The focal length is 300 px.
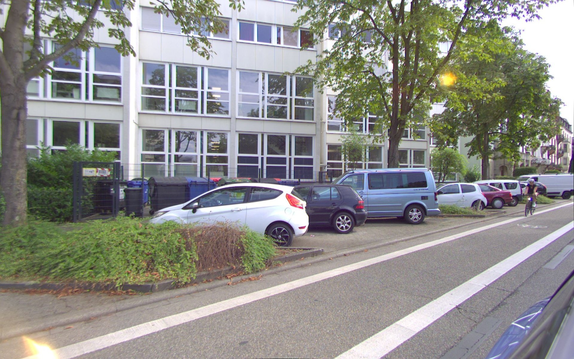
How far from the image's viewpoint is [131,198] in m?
10.4

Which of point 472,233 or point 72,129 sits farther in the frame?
point 72,129

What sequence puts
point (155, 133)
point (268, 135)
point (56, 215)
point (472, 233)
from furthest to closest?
point (268, 135)
point (155, 133)
point (56, 215)
point (472, 233)

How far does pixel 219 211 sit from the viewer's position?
21.9 feet

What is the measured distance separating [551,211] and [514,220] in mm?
5421

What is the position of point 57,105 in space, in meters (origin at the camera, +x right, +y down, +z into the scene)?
(-10.98, -3.32, 14.45)

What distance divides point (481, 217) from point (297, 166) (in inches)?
403

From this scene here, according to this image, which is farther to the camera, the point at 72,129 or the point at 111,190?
the point at 72,129

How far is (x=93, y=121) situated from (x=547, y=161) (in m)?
73.3

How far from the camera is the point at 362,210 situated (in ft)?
28.3

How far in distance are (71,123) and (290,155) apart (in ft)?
41.3

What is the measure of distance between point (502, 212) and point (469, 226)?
529 centimetres

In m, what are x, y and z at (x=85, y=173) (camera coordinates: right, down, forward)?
(-6.30, -0.08, 9.49)

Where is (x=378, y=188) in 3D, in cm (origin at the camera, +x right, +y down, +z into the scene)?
(342, 45, 1069)

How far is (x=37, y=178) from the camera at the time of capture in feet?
31.0

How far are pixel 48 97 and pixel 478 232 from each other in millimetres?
18839

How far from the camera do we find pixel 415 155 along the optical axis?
27264 millimetres

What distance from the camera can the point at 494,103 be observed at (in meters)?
20.4

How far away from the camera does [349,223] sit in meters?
8.58

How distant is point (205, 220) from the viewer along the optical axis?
6.67 meters

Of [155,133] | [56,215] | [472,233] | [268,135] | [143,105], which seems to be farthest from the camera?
[268,135]

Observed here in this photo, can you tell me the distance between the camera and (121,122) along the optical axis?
1515cm

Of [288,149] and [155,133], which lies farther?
[288,149]
